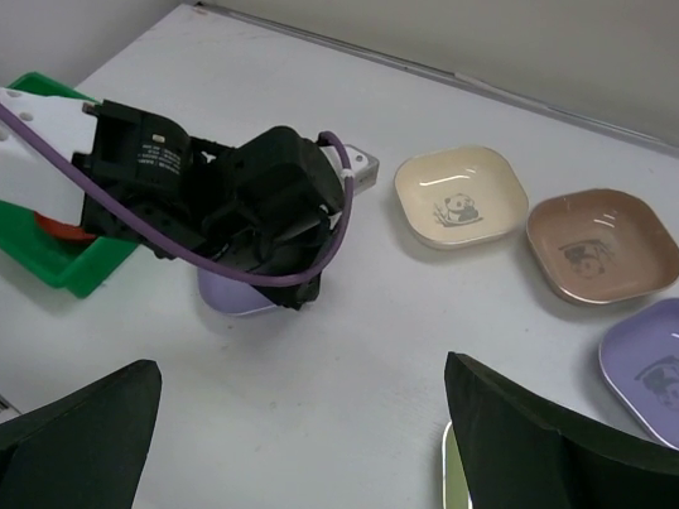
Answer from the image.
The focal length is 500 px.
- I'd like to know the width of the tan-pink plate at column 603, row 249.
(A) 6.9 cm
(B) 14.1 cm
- (B) 14.1 cm
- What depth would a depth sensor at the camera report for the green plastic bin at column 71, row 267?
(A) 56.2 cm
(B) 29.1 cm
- (A) 56.2 cm
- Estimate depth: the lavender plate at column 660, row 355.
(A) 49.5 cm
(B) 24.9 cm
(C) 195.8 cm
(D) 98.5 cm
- (A) 49.5 cm
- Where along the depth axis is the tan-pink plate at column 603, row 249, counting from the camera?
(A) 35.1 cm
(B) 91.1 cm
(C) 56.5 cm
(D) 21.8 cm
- (C) 56.5 cm
